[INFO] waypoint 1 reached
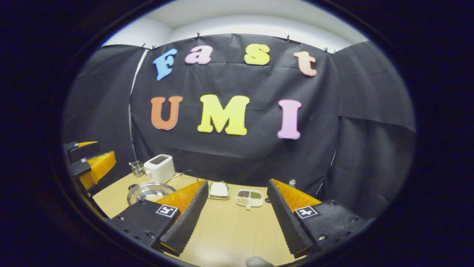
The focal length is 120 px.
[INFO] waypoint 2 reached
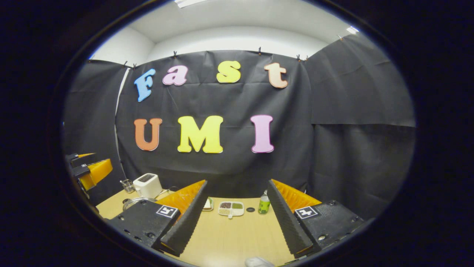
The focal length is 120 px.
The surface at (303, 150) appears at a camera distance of 33.8 in.
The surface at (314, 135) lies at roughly 32.8 in from the camera.
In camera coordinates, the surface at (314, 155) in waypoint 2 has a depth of 32.1 in.
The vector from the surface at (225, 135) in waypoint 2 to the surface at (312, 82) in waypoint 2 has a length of 35.9 in.
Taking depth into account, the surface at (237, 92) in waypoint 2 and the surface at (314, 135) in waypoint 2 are 29.4 in apart.
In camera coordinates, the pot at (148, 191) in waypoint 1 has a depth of 17.6 in.
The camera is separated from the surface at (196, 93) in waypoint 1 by 31.2 in.
